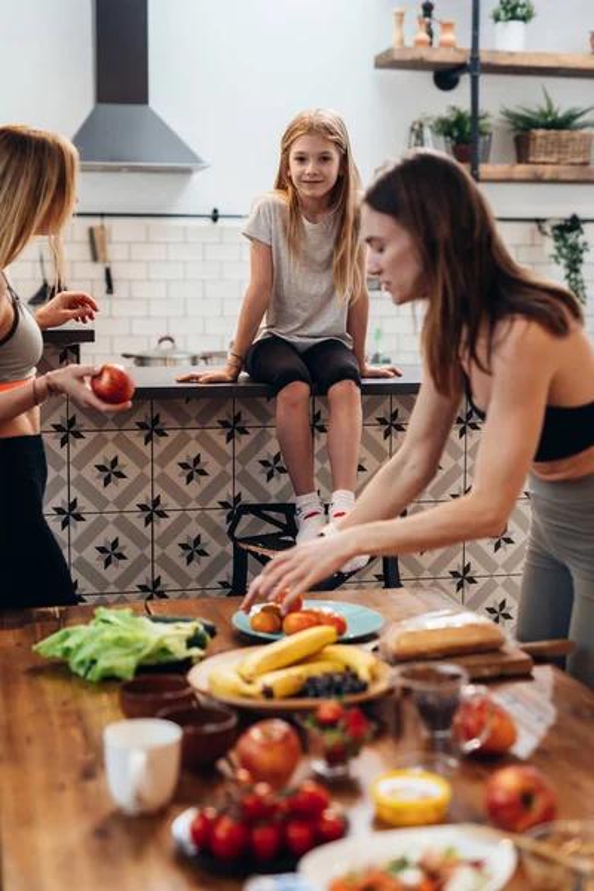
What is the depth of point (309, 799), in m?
1.294
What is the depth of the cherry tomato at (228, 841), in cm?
125.5
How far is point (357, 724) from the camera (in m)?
1.457
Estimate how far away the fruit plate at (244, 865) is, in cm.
125.8
